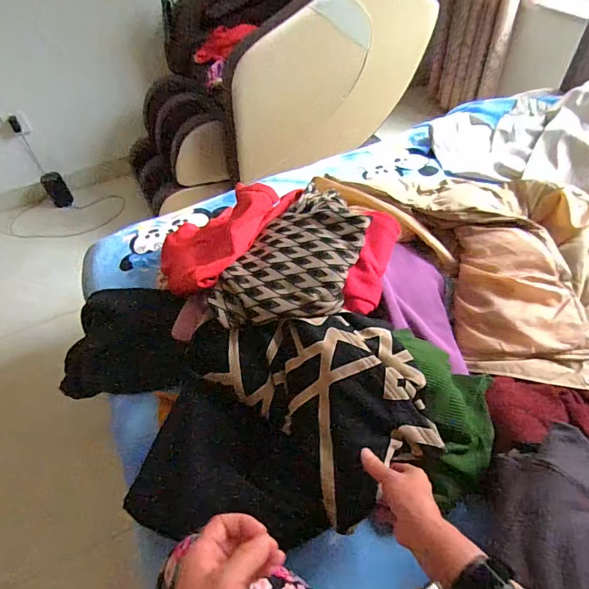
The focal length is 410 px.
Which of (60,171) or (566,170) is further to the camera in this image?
(60,171)

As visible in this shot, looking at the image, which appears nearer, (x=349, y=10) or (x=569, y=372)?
(x=569, y=372)

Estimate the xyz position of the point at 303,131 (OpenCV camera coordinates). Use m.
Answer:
(0.031, -0.564, 1.423)

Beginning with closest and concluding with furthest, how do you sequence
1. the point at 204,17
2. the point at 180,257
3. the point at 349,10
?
the point at 180,257 < the point at 349,10 < the point at 204,17

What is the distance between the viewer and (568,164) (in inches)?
37.54

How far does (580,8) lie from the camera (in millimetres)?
1590

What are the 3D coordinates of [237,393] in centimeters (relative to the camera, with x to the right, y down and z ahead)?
(-8.8, 15.2, 63.5)

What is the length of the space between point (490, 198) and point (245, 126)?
0.841 meters

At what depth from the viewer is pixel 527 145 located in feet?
3.428

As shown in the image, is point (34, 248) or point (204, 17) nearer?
point (204, 17)

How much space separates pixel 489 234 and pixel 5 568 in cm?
139.6

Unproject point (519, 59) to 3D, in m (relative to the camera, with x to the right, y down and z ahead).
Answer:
(0.997, -1.043, 1.820)

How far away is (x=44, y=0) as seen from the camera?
1.618m

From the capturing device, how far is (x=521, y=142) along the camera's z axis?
1061 mm

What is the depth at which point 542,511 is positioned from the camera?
1.525 feet

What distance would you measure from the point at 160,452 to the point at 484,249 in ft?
2.079

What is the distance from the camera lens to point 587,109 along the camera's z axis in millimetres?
1086

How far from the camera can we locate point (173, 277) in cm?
85.1

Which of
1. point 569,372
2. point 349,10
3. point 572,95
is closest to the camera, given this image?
point 569,372

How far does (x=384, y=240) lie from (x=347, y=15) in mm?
953

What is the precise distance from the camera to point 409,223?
768mm

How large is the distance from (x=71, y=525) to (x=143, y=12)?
192.3 centimetres

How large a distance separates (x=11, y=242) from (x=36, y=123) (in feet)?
1.688
